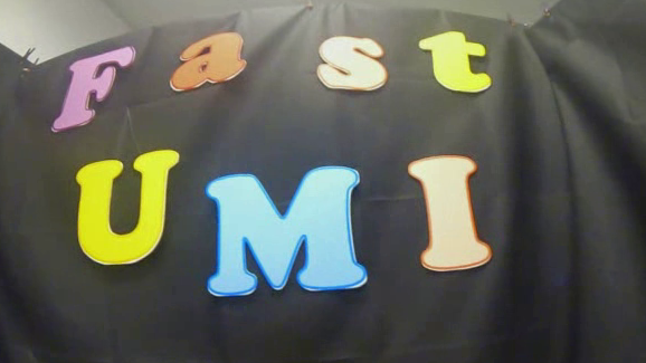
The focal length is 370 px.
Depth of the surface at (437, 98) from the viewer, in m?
0.889 meters
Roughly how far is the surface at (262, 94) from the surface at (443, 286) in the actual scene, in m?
0.677 meters
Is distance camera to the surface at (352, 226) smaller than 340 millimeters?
nope
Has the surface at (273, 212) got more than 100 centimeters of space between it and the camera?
nope
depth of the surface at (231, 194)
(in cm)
80.0 centimeters
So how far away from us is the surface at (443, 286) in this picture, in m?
0.714 meters
